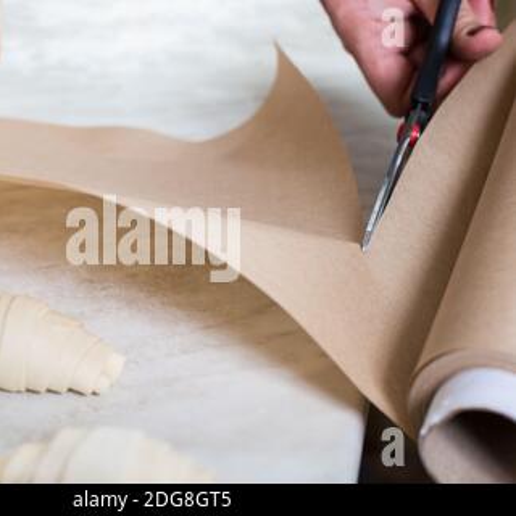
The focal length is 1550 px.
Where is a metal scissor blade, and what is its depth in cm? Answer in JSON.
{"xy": [387, 187], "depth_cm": 89.1}
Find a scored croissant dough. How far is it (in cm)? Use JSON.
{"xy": [92, 460], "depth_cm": 72.0}
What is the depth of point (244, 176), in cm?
102.9
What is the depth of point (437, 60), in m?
0.97
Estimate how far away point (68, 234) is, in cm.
98.8
